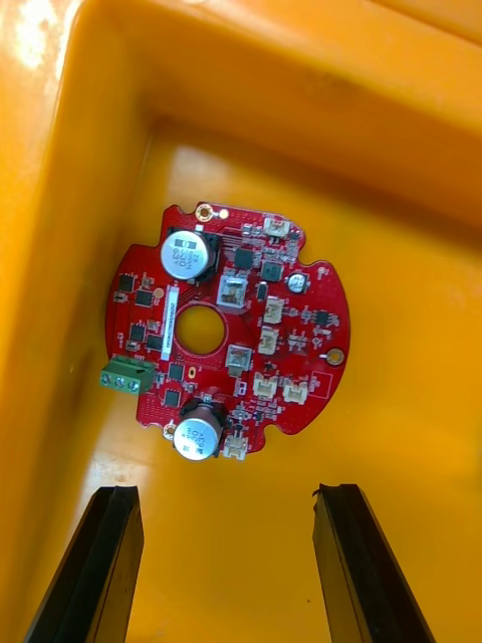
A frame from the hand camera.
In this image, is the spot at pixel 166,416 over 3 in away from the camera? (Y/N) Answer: Y
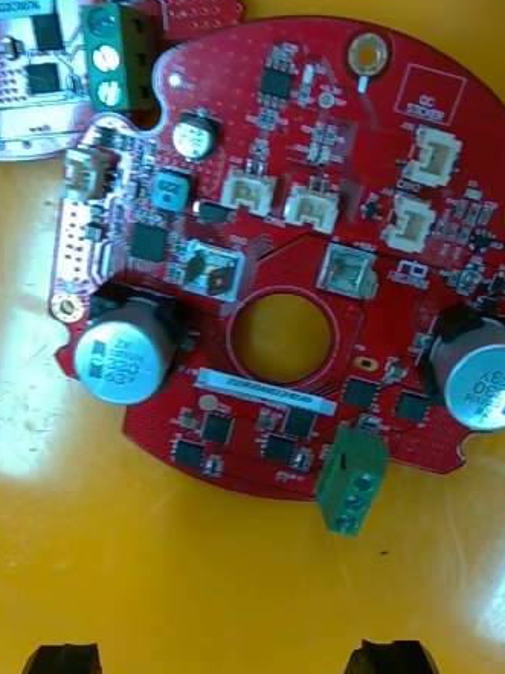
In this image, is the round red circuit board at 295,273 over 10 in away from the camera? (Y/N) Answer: N
